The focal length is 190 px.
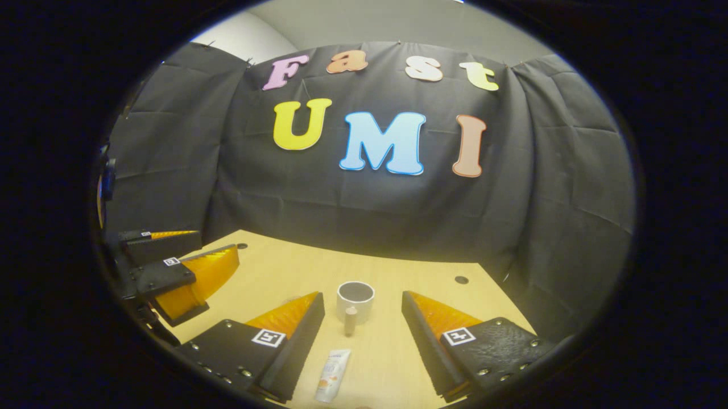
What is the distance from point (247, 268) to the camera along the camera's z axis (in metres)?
0.47

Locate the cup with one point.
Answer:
[355,301]

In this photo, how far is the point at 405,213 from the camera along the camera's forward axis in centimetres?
71.1

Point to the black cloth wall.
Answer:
(364, 216)

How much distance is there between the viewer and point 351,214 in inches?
29.72

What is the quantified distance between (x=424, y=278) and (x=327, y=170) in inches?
23.94

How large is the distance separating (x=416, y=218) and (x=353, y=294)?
17.51 inches

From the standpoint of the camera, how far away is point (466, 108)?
0.60 metres

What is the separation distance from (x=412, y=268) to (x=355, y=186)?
42.2 cm

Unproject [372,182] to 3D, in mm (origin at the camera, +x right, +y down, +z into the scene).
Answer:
(29, -127, 721)

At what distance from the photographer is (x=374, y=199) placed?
2.386 feet

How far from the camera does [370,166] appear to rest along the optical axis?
717 millimetres

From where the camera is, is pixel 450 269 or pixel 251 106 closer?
pixel 450 269

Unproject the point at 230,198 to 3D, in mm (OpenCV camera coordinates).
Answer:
(-787, -77, 852)

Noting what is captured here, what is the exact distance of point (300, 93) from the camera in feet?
2.40

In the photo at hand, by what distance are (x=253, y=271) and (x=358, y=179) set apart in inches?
21.67

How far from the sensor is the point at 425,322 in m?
0.09

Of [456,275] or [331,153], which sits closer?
[456,275]
